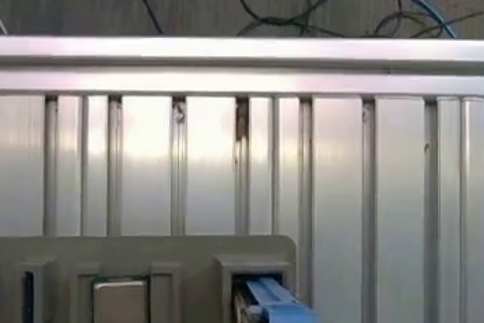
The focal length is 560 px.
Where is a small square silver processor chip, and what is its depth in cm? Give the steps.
Pixel: (119, 298)
Opposite edges: (93, 308), (147, 308)
Size in pixels = 147 - 93 = 54 px
True size ≈ 3.2 cm
Depth = focal length · true size / size in pixels = 560 · 3.2 / 54 = 33.2 cm
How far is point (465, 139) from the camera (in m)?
0.35
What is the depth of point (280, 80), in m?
0.35
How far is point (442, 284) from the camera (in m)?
0.35
